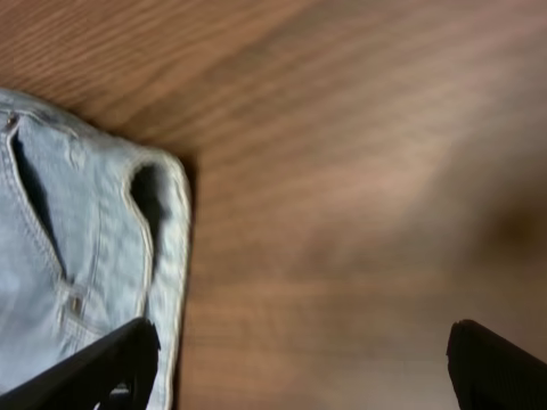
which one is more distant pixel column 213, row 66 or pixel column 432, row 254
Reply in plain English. Pixel column 213, row 66 sits farther back.
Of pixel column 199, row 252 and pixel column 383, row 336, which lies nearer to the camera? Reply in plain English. Pixel column 383, row 336 is the nearer one.
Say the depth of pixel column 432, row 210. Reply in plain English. Around 13.9 centimeters.
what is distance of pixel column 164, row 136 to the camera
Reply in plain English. Close to 19.7 centimeters.
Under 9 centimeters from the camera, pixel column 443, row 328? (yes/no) No.
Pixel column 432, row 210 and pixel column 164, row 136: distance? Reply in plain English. roughly 13.7 centimeters
